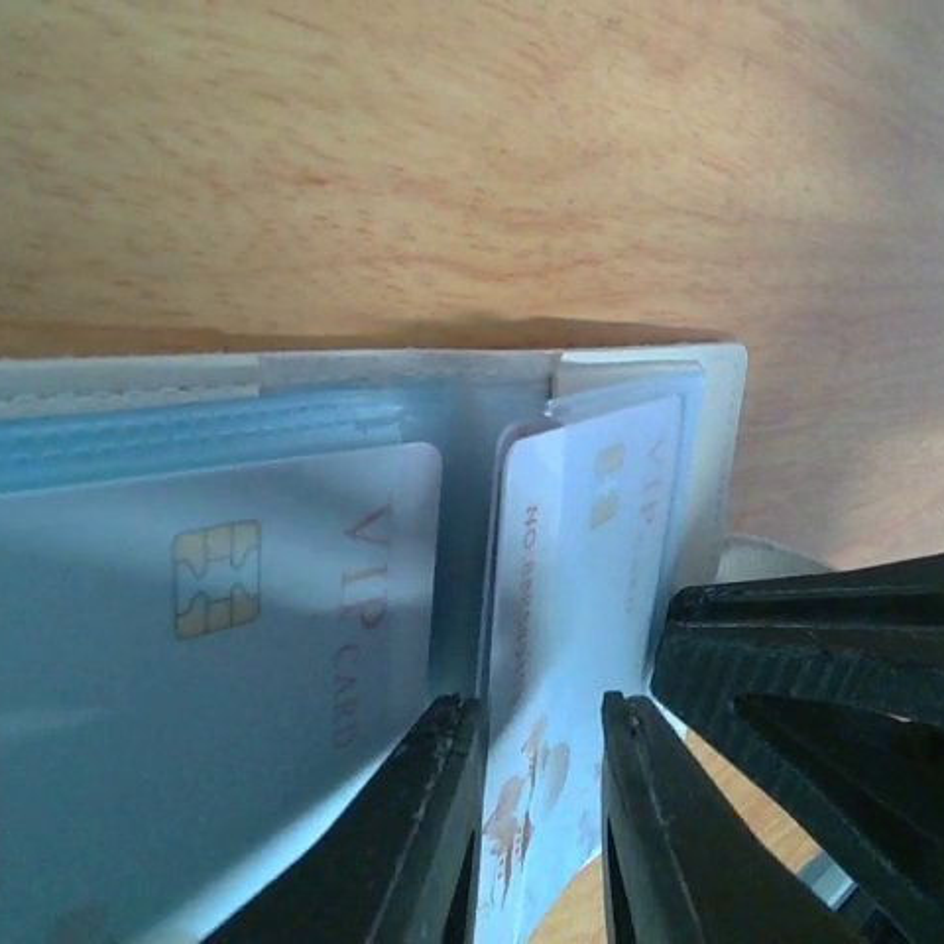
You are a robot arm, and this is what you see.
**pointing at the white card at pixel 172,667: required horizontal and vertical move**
Left 3.5 cm and up 2.3 cm.

